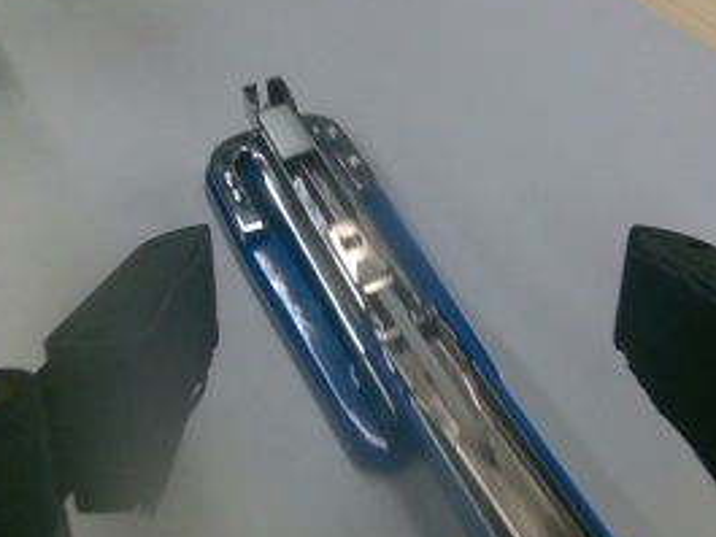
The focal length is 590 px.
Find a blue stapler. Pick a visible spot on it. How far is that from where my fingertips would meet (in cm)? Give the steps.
Where the fingertips would meet: at (410, 257), depth ≈ 11.2 cm
Blue stapler: at (414, 395), depth ≈ 14.5 cm
Ahead = object depth - fingertip depth = 14.5 - 11.2 = 3.3 cm
Right of the fingertips ≈ 0.4 cm
Down from the fingertips ≈ 3.6 cm
Distance = √(ahead² + right² + down²) = √(3.3² + 0.4² + 3.6²) = 4.9 cm
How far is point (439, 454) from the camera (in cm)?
13.8
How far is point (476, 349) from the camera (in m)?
0.154
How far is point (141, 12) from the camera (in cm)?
30.6
